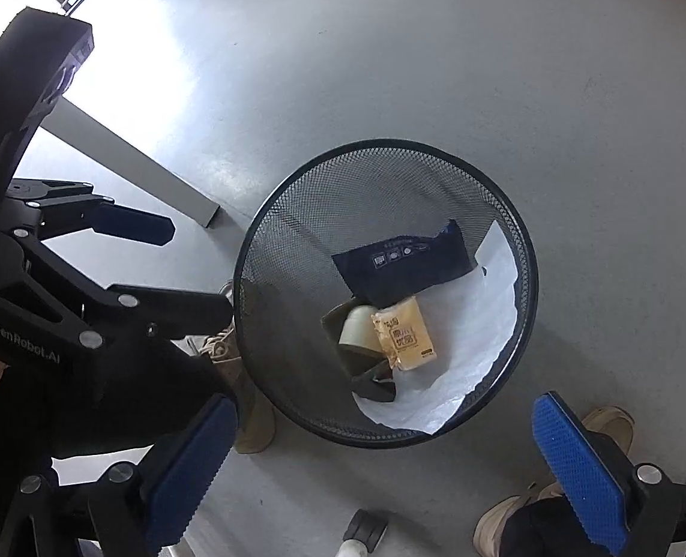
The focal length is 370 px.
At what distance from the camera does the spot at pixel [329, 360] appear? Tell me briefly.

45.1 centimetres, roughly.

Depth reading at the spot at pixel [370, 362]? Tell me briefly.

Estimated at 45.3 centimetres.

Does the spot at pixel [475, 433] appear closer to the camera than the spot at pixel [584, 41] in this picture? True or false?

True.

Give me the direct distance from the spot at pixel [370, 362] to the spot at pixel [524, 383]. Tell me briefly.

Approximately 22.9 centimetres.

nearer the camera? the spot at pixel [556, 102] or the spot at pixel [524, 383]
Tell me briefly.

The spot at pixel [524, 383].

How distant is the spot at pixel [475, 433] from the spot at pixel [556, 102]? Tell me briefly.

Around 60.1 centimetres, point to point.

